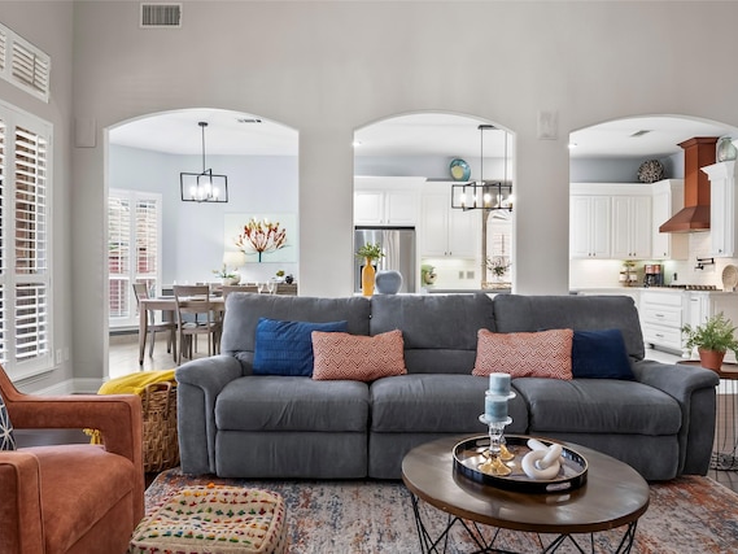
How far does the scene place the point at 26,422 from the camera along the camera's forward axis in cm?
207

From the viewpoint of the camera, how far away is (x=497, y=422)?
1.97 m

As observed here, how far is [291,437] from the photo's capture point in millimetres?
2893

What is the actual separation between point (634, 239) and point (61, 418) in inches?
338

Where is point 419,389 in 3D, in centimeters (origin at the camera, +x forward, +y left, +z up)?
(298, -27, -60)

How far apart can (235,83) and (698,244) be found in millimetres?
6770

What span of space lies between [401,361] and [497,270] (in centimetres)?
582

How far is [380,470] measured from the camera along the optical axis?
291 cm

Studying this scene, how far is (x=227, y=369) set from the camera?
3.17 m

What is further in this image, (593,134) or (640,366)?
(593,134)

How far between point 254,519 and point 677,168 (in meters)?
8.87

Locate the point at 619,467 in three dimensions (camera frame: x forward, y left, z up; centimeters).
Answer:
(201, -90, -68)

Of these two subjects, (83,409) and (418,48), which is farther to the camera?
(418,48)

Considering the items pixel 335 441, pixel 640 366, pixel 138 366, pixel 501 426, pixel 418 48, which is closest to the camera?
pixel 501 426

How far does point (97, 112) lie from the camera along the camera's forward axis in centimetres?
478

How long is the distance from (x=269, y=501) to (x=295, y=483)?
3.20 feet

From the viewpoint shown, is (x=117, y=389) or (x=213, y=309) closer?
(x=117, y=389)

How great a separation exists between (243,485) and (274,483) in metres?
0.16

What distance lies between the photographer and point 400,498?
2754 millimetres

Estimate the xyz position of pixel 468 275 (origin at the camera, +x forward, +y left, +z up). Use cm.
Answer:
(911, -162, 2)

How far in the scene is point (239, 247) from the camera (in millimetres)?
9206

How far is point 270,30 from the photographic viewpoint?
15.6 ft

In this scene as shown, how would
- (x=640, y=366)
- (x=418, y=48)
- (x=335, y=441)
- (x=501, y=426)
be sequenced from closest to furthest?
(x=501, y=426) < (x=335, y=441) < (x=640, y=366) < (x=418, y=48)
